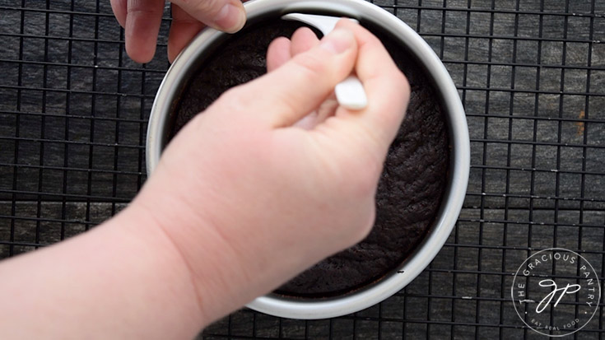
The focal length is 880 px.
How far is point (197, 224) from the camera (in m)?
0.354
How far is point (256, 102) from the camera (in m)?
0.361
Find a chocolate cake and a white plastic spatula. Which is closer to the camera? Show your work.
Chocolate cake: at (397, 178), depth ≈ 48.6 cm
White plastic spatula: at (349, 85), depth ≈ 38.1 cm
Depths: 38.1 < 48.6
Answer: white plastic spatula
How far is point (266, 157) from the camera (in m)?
0.356
